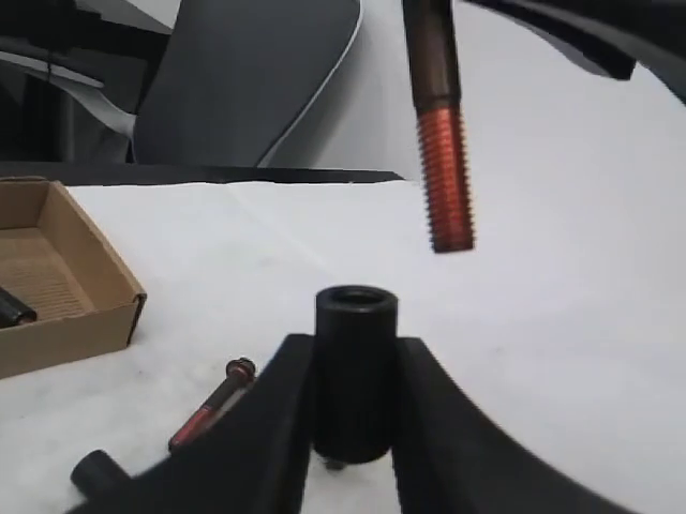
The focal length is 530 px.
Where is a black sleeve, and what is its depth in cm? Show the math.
Location: (356, 321)
Opposite edges: (352, 285), (352, 464)
Size in pixels = 464 - 285 = 179 px
True size ~ 3.6 cm
Distance = focal length * true size / size in pixels = 530 * 3.6 / 179 = 10.7 cm
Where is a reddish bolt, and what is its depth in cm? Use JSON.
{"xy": [442, 161], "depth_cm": 10.5}
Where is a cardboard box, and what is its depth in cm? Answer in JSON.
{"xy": [80, 326], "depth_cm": 29.6}
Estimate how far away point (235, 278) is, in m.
0.44
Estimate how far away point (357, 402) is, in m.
0.10
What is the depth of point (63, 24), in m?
1.10
